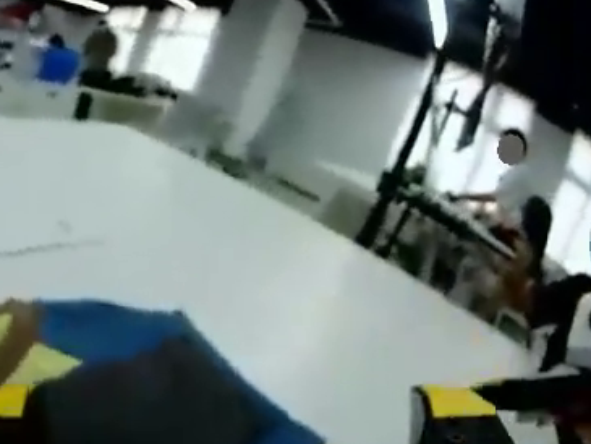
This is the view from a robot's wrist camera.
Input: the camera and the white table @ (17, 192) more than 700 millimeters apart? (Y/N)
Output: N.
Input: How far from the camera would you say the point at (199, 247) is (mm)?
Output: 373
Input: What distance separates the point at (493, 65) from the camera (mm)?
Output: 802
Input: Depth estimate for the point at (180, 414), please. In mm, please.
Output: 155
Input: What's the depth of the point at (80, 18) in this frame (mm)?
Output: 4063
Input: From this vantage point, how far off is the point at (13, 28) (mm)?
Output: 3256
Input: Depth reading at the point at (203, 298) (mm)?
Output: 281
